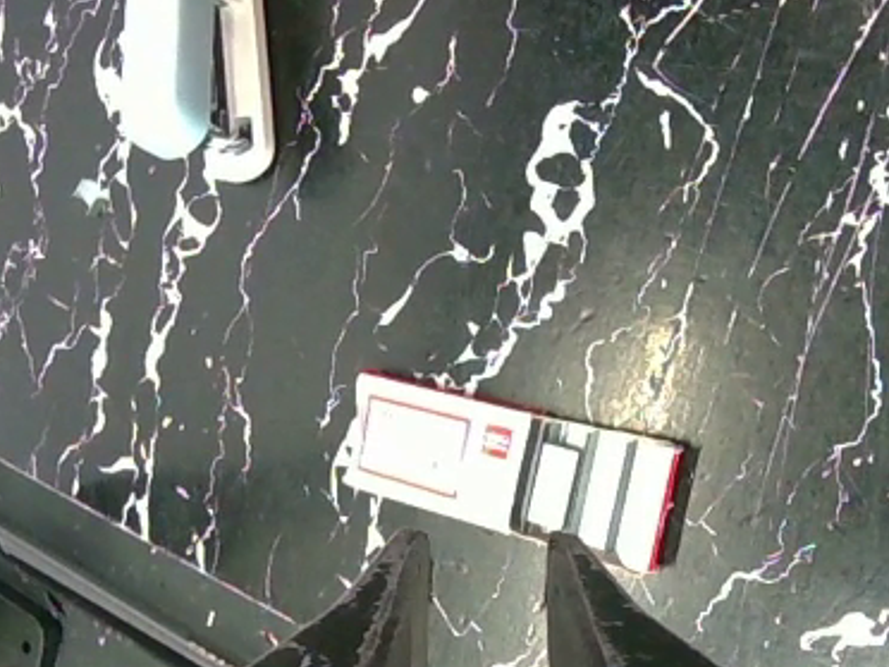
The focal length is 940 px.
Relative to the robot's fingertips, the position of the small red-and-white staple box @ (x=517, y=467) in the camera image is higher.
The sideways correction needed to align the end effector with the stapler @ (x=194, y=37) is 10cm left.
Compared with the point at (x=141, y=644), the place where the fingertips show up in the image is higher.
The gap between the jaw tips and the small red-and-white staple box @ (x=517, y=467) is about 14cm.
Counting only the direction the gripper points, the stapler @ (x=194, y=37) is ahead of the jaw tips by 23cm.
